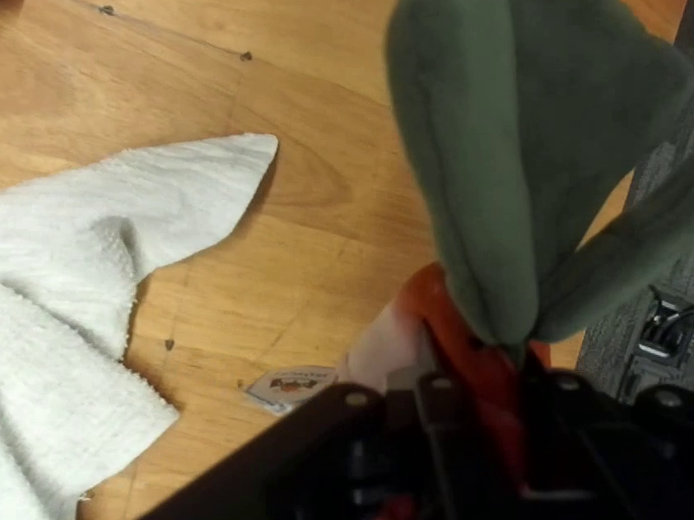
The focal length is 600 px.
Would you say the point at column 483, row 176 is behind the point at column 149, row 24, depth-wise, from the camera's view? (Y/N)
N.
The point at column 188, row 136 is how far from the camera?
30.8 cm.
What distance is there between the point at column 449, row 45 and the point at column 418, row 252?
19.2 cm.
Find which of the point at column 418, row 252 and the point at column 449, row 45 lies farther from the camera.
The point at column 418, row 252.
